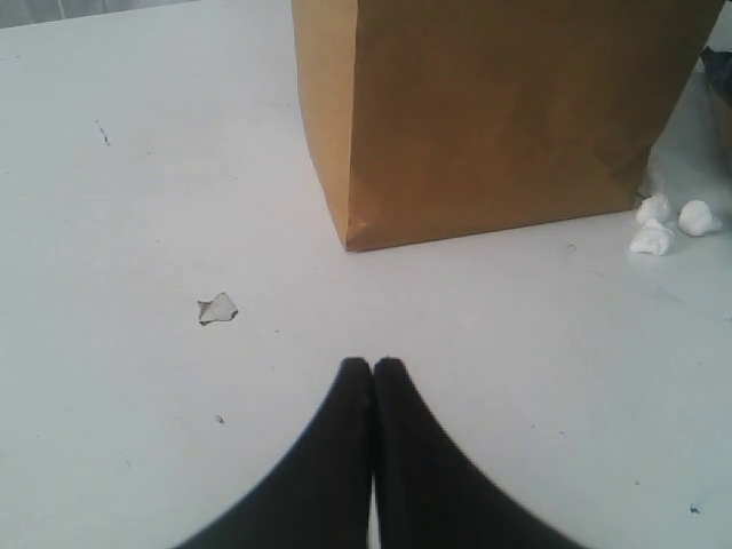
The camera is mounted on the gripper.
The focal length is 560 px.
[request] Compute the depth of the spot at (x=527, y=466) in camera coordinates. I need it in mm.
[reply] The camera is 250 millimeters from the spot at (x=527, y=466).
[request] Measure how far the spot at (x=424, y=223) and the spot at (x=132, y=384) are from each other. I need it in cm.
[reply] About 18.5 centimeters apart.
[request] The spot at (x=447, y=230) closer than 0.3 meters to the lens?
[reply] No.
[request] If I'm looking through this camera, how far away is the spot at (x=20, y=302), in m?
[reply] Estimated at 0.311 meters.
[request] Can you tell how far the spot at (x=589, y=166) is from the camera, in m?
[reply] Roughly 0.352 meters.
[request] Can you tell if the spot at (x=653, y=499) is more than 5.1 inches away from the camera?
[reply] Yes.
